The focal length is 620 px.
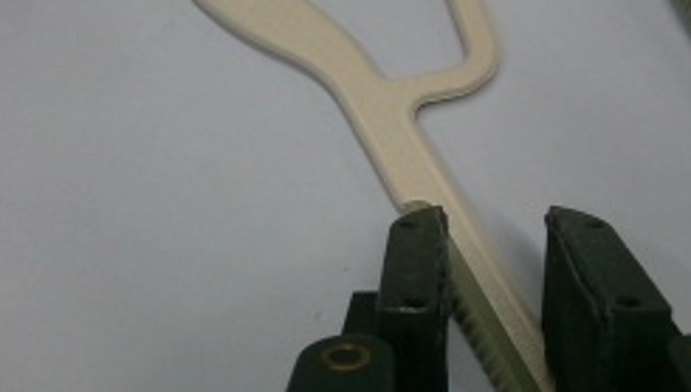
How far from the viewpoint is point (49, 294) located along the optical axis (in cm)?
10.6

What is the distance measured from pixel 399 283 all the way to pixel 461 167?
0.036 metres

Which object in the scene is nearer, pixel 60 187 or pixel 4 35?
pixel 60 187

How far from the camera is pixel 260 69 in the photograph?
0.127 m

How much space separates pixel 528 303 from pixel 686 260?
0.027 m

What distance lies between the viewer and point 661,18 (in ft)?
0.396

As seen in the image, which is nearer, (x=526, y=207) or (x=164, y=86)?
(x=526, y=207)

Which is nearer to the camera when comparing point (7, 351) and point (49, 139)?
point (7, 351)

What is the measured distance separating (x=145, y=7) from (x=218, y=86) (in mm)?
31

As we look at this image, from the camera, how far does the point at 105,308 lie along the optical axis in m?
0.103

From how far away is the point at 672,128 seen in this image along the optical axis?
0.345ft

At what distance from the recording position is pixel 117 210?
0.112 m

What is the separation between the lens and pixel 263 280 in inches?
4.00

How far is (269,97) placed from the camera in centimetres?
12.3

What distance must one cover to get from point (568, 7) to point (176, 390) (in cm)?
10.4

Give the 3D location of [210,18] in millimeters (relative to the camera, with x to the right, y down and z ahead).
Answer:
(-28, -37, 137)

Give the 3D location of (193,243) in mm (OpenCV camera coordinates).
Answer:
(-24, 8, 106)
